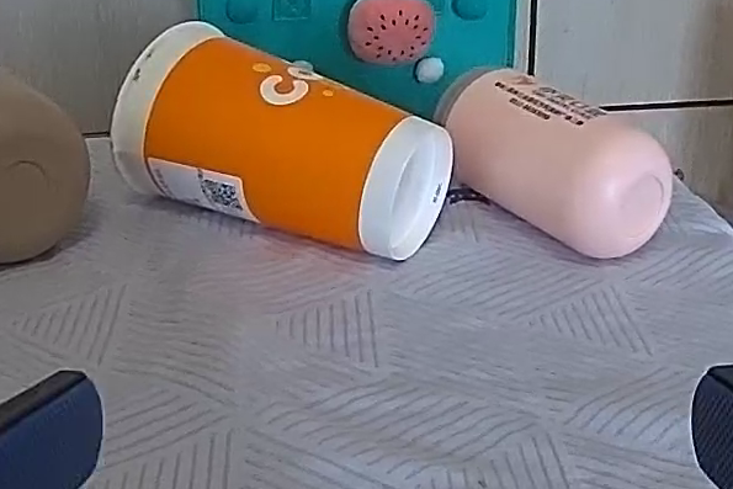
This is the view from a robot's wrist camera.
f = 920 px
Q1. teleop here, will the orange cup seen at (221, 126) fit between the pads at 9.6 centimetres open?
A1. yep

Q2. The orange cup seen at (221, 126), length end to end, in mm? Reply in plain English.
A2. Measured along its longest side, the orange cup seen at (221, 126) is about 151 millimetres.

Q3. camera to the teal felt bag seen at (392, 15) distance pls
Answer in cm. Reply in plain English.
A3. The range from the camera to the teal felt bag seen at (392, 15) is 80.6 centimetres.

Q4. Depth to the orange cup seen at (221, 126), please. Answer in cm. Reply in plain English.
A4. Measured from the camera, the orange cup seen at (221, 126) is 38.5 centimetres away.

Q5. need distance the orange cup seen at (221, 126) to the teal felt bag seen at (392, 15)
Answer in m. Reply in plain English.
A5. The distance from the orange cup seen at (221, 126) to the teal felt bag seen at (392, 15) is 0.443 metres.

